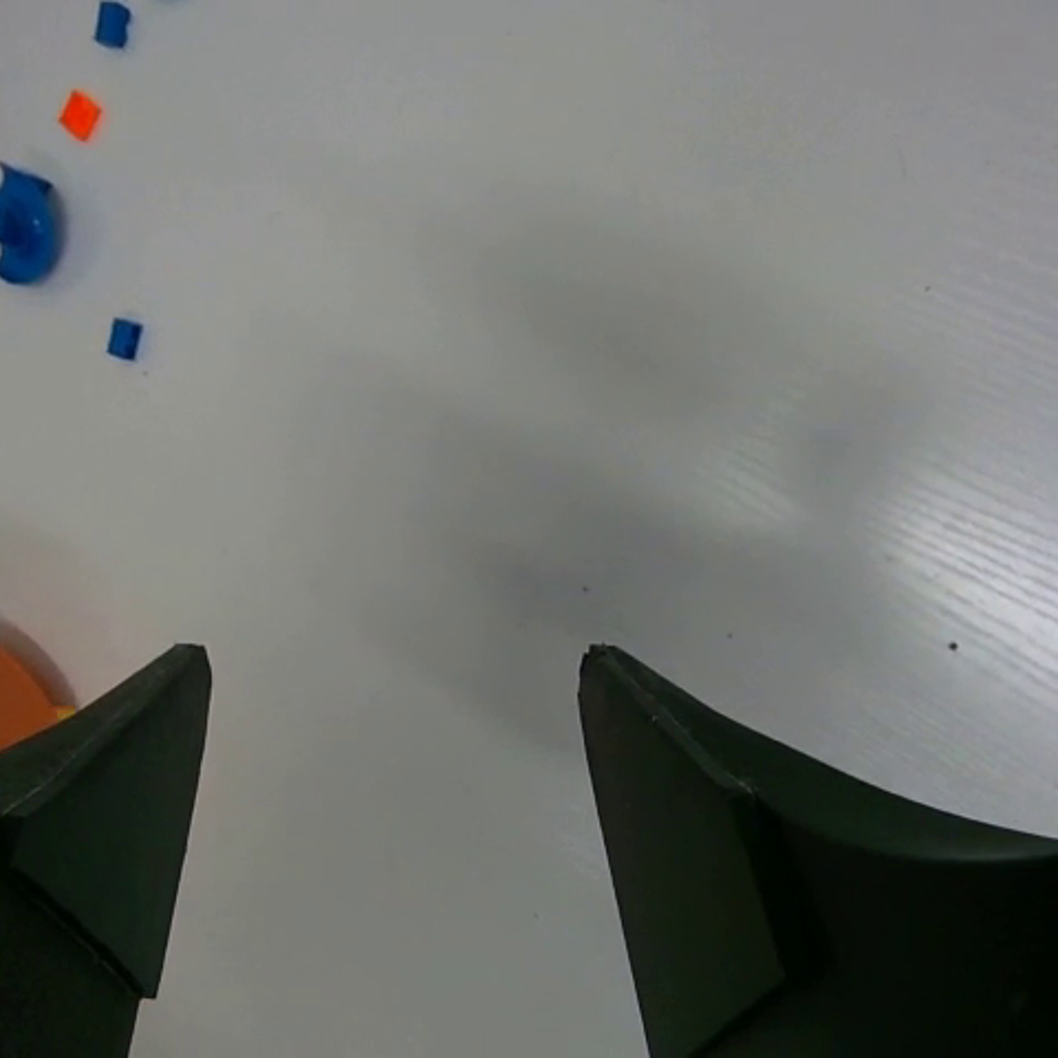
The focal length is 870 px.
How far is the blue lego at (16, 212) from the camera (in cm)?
35.9
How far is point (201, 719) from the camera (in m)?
0.15
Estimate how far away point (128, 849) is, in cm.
10.7
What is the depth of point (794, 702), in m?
0.26
